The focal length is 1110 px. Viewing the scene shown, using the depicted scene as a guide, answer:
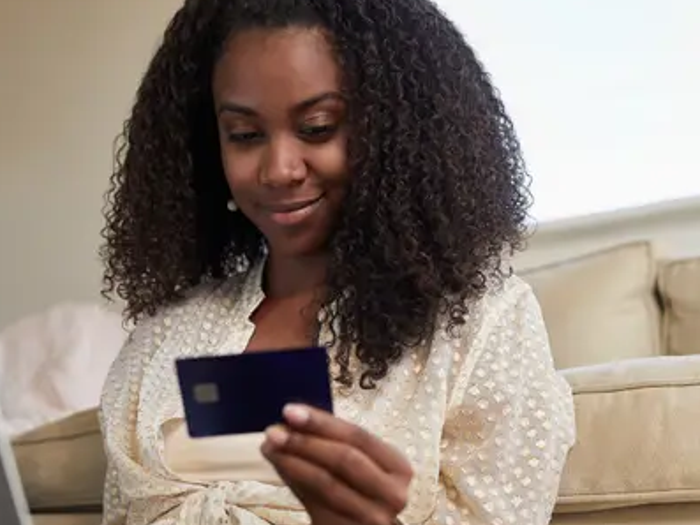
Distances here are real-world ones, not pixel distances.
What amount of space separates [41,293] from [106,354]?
21.5 inches

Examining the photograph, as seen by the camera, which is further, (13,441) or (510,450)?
(13,441)

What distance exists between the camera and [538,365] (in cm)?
95

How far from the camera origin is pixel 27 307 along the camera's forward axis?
265 centimetres

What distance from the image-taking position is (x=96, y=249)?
2521 mm

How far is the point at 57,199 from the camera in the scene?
264 cm

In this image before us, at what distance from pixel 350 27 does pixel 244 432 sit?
54 centimetres

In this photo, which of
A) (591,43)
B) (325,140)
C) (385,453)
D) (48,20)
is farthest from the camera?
(48,20)

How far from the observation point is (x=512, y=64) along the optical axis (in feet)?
7.15

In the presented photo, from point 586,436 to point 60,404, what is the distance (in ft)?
4.07

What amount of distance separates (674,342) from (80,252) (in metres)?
1.52

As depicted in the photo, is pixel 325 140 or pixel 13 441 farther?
pixel 13 441

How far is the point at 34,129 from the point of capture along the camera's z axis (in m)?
2.73

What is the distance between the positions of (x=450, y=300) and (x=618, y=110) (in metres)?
1.17

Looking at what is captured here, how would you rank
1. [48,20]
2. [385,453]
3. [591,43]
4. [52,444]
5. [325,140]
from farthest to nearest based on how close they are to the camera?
1. [48,20]
2. [591,43]
3. [52,444]
4. [325,140]
5. [385,453]

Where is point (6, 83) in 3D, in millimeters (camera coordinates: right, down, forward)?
(-876, -456, 2830)

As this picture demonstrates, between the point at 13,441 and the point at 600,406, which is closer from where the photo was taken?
the point at 600,406

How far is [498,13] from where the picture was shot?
223 centimetres

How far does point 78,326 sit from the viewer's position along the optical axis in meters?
2.20

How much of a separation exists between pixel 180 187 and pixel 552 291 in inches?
23.2

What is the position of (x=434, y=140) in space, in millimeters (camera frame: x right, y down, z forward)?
(80, -115, 1051)

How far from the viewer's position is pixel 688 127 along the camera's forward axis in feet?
6.41

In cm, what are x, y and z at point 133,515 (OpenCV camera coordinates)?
(-20, 23, 100)
